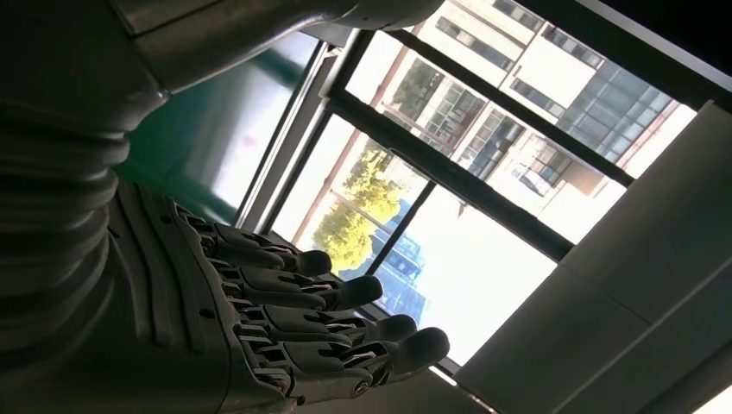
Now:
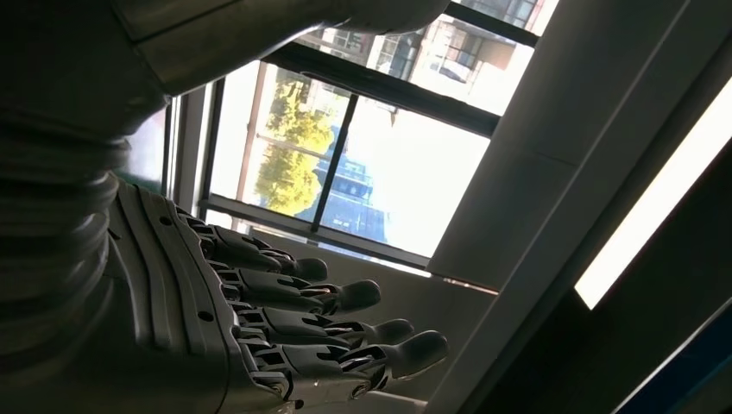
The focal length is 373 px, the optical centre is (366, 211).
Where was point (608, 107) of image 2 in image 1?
[698, 268]
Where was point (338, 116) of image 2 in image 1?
[410, 192]
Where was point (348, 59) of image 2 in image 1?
[433, 146]
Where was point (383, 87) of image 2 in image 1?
[458, 179]
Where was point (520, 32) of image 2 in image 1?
[612, 167]
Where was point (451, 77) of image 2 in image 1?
[529, 187]
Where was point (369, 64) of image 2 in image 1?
[452, 155]
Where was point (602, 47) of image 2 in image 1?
[703, 205]
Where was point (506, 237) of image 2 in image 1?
[549, 371]
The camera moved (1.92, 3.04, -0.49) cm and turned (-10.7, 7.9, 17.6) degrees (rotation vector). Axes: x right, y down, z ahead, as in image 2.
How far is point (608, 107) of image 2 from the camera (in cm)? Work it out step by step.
Match in image 1: (698, 268)
Lens distortion: small
Without the rotation = (698, 268) rotated by (10.7, -7.9, -17.6) degrees = (611, 110)
Parallax in x = 611 - 608 = 3 px, too small to triangulate
Depth by eye: about 233.1 cm
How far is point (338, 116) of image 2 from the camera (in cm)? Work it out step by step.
Match in image 1: (410, 192)
Lens distortion: small
Without the rotation = (410, 192) rotated by (10.7, -7.9, -17.6) degrees = (341, 117)
Parallax in x = 341 - 338 = 3 px, too small to triangulate
Depth by eye: about 282.0 cm
